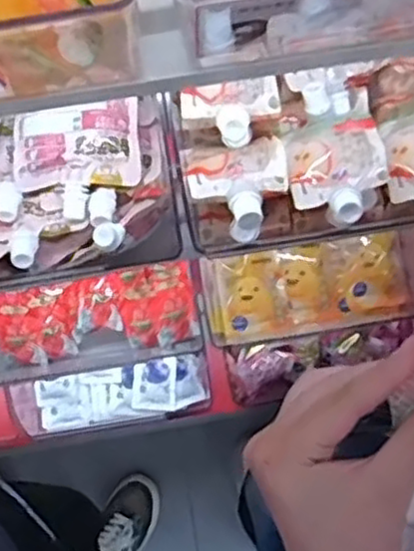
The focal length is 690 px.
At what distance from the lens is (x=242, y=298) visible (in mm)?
801

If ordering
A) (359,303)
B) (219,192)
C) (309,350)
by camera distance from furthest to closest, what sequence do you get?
(309,350)
(359,303)
(219,192)

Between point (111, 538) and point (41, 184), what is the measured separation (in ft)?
3.096

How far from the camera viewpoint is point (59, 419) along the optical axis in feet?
3.122

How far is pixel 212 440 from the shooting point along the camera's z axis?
150.0 centimetres

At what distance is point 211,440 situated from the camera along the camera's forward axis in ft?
4.914

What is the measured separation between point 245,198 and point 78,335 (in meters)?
0.420

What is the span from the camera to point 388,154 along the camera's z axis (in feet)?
1.627

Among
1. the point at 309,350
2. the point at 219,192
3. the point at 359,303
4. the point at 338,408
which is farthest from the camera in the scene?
the point at 309,350

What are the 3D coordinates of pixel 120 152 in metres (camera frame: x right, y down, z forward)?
(-0.063, -0.089, 0.510)

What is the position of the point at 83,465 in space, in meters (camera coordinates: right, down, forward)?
(-0.260, 0.401, 1.448)

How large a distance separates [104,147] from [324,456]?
1.016 ft

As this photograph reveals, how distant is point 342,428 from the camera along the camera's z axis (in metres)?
0.284

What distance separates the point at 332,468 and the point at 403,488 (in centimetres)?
3.0

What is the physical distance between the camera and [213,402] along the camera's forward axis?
37.16 inches

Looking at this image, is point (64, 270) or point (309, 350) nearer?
point (64, 270)

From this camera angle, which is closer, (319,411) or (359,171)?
(319,411)

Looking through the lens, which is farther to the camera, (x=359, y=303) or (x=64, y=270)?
(x=359, y=303)

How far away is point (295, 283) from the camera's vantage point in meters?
0.812

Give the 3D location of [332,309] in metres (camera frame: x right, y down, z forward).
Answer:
(0.149, 0.040, 0.814)

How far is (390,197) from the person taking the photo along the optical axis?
0.498 metres

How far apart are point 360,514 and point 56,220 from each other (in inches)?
12.81

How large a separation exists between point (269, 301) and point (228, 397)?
0.194m
